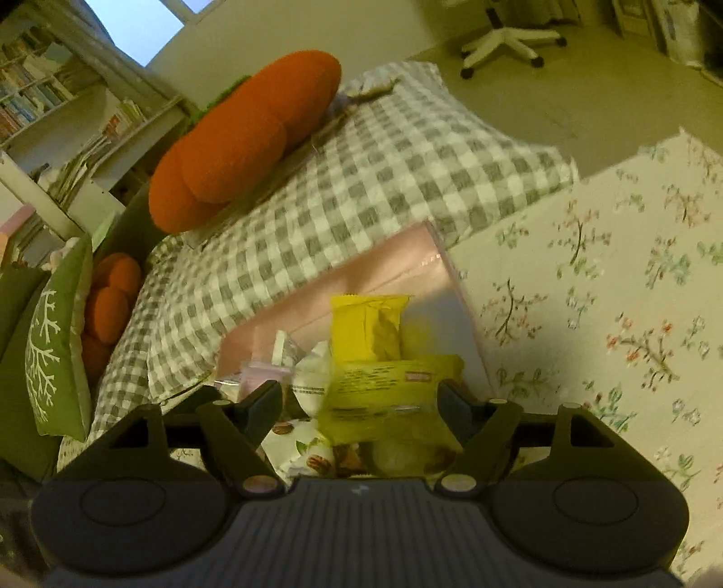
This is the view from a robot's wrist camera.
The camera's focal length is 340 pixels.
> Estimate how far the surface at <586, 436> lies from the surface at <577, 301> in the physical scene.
Measured in 3D, the distance from the surface at <577, 301> to the surface at <586, 436> is 17.5 centimeters.
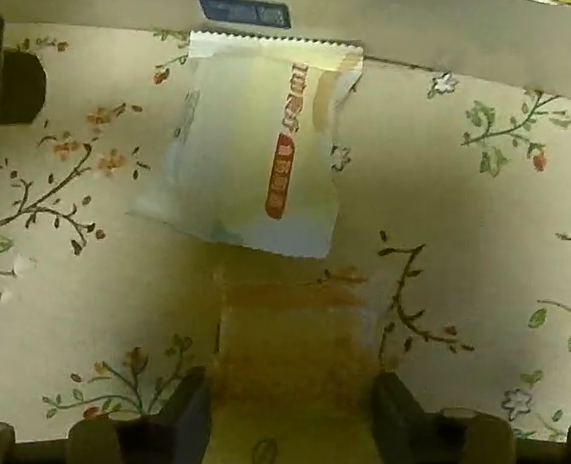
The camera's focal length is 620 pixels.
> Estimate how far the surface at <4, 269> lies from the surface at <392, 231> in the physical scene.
Measured in 3D, the distance from the surface at <392, 231> to the surface at <4, 269> is 13.2 centimeters.
